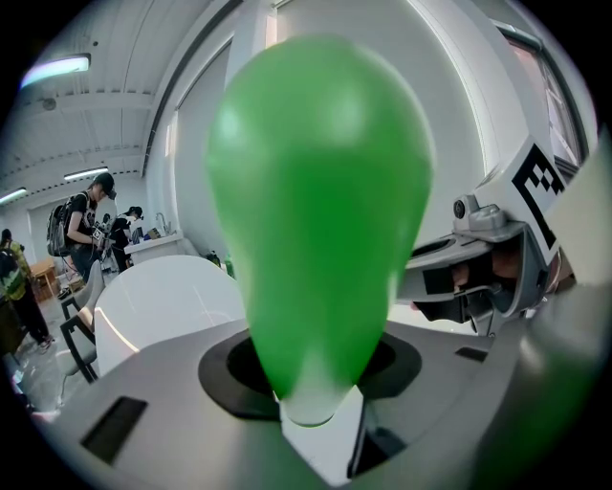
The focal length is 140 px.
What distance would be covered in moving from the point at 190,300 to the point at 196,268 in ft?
0.842

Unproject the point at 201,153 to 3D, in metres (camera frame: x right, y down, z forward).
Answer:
(-0.925, -0.789, 0.965)

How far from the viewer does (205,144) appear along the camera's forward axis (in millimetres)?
921

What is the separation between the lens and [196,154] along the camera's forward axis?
1.008m

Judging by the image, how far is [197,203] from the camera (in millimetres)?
1140

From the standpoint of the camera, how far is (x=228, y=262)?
0.825 metres

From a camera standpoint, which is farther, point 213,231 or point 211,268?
point 213,231

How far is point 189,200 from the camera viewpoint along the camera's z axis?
1213mm

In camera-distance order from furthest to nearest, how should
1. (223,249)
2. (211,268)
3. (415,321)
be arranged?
(223,249) → (211,268) → (415,321)

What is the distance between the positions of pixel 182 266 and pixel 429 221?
46.90 inches

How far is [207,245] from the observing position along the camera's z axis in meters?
1.197

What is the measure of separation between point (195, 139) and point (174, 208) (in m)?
0.950

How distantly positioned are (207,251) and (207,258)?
5.93 inches

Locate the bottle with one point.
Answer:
(320, 211)

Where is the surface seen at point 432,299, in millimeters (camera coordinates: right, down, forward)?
(95, 42, 86)

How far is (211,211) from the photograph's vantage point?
1043 millimetres

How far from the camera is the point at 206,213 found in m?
1.099
